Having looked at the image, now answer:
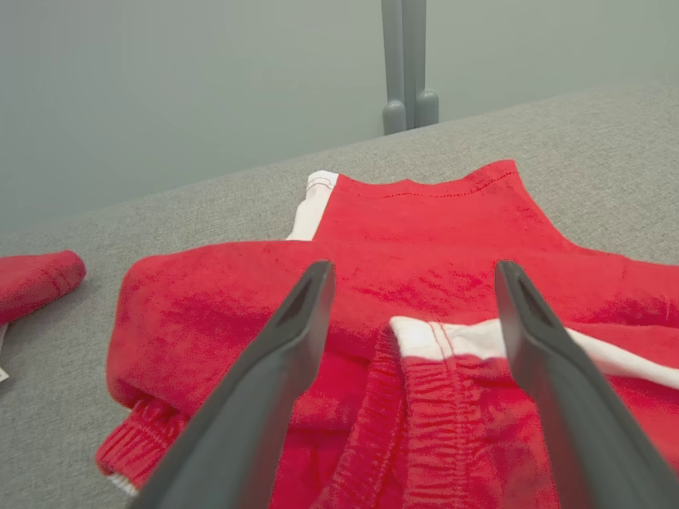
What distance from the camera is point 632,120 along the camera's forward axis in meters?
0.322

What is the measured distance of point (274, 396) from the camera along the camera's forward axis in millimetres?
73

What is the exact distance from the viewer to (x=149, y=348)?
14.1 centimetres

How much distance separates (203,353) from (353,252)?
0.075 meters

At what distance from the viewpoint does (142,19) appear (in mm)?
498

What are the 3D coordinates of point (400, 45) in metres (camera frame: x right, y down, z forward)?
(0.093, -0.320, 0.597)

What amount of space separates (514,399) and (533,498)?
2.7 centimetres

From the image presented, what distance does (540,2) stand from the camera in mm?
607

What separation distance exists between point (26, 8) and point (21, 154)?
182mm

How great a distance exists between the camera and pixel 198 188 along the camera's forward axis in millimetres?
344

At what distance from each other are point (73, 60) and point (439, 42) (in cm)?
49.4

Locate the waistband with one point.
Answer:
(403, 426)

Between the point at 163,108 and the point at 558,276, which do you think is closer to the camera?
the point at 558,276

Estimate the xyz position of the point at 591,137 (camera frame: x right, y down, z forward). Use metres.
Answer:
(0.212, -0.100, 0.309)

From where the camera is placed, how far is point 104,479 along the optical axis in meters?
0.178

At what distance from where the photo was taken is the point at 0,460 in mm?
192

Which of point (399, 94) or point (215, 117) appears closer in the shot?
point (215, 117)

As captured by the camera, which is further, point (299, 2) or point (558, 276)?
point (299, 2)
